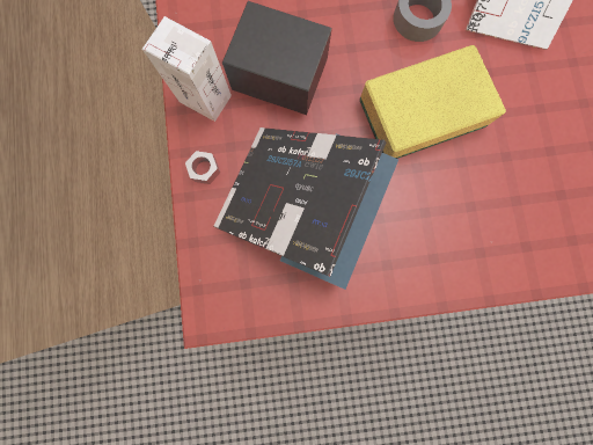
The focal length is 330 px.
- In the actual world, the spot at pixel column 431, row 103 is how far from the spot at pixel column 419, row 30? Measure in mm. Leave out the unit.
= 84
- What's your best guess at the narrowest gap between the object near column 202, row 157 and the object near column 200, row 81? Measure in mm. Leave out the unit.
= 35
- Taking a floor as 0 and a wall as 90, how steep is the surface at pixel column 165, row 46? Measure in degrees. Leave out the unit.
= 0
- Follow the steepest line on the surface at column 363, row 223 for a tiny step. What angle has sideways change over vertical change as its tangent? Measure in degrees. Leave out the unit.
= 90
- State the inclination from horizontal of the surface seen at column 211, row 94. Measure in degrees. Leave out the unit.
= 90
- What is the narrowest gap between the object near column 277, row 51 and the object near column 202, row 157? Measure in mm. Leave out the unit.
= 69
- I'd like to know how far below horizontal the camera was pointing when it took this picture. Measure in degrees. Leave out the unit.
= 82
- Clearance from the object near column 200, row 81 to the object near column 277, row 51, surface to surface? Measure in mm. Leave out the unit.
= 5
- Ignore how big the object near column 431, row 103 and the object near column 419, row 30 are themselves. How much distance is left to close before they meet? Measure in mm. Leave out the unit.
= 34
